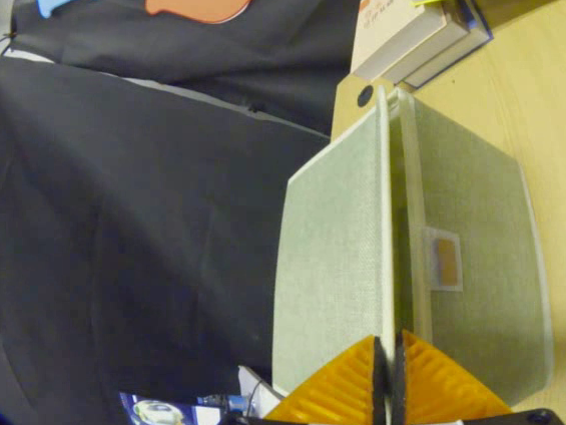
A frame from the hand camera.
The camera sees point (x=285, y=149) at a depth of 110 centimeters.
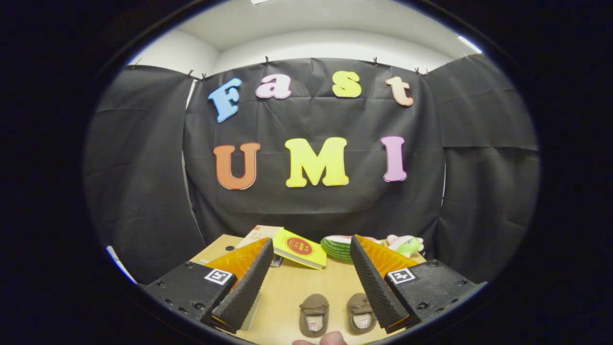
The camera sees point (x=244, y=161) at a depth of 90 centimeters.
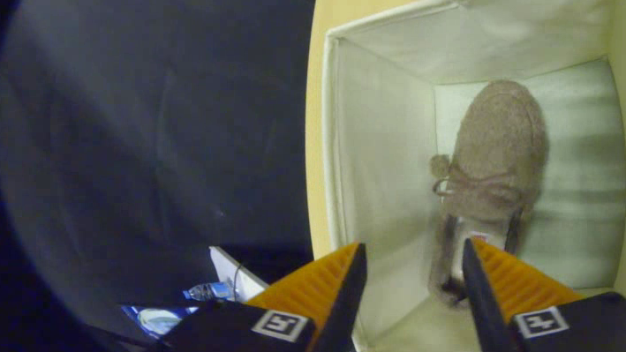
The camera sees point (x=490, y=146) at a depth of 20 centimeters.
